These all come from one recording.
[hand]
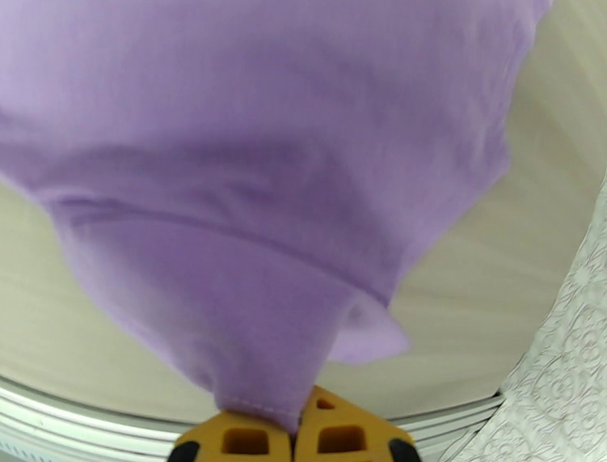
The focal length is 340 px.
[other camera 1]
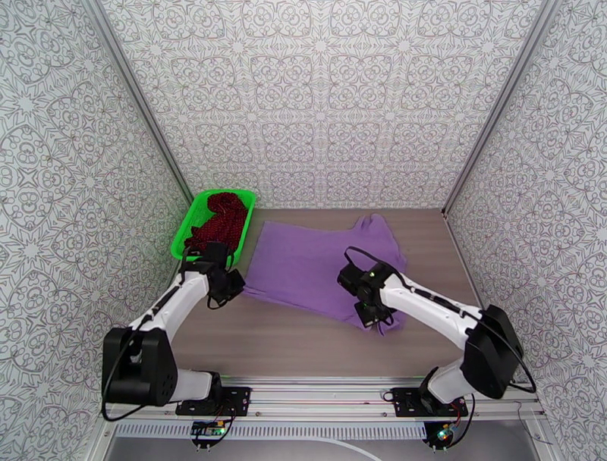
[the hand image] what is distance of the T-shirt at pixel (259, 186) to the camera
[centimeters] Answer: 15.1 centimetres
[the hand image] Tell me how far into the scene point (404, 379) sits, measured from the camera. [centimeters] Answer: 26.0 centimetres
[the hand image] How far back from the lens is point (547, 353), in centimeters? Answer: 35.4 centimetres
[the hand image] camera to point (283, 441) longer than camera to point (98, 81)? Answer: no
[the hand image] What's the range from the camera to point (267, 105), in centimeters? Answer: 14.1 centimetres
